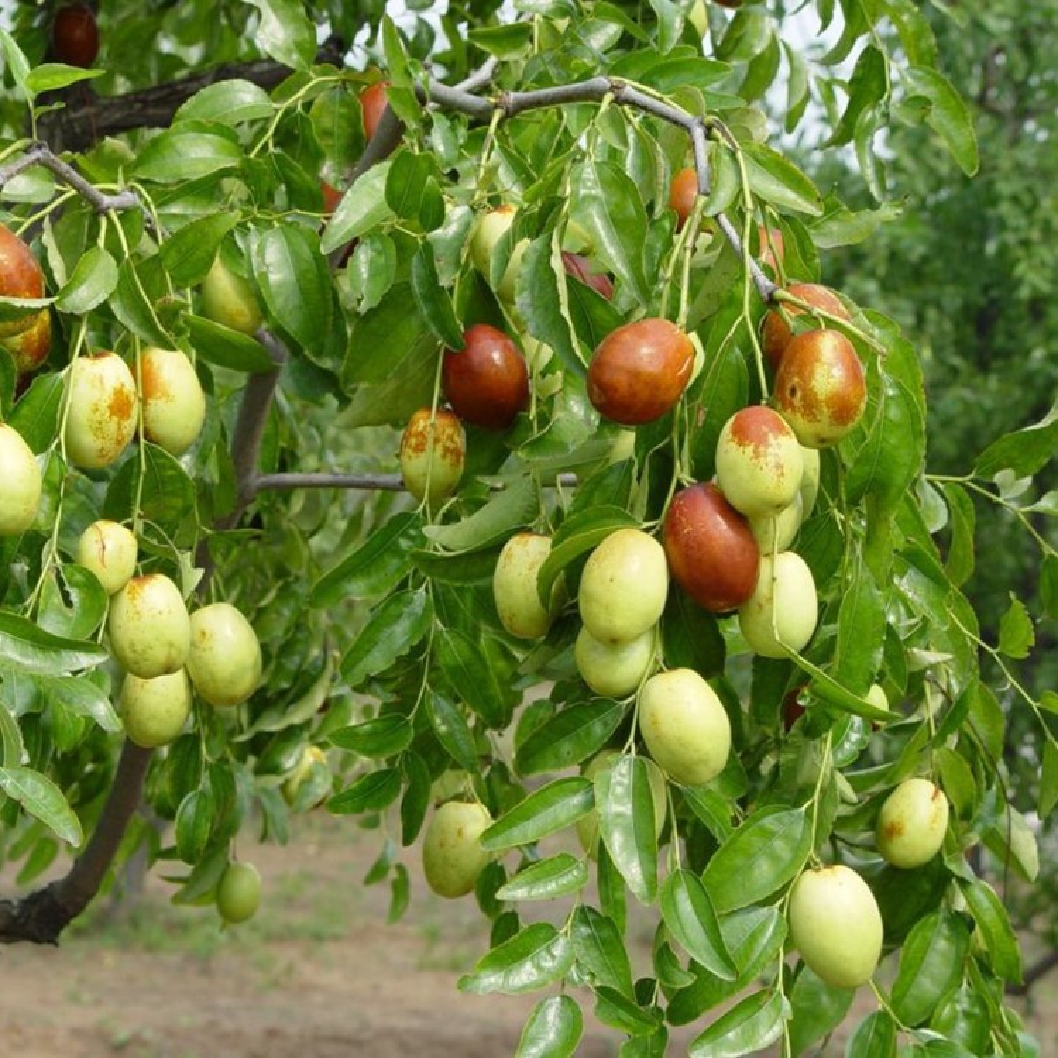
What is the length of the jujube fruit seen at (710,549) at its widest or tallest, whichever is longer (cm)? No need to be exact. About 3 cm.
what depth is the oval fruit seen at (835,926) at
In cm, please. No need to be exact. About 71 cm.
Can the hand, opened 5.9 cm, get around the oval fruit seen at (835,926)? Yep.
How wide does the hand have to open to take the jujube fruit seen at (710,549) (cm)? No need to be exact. About 2 cm.
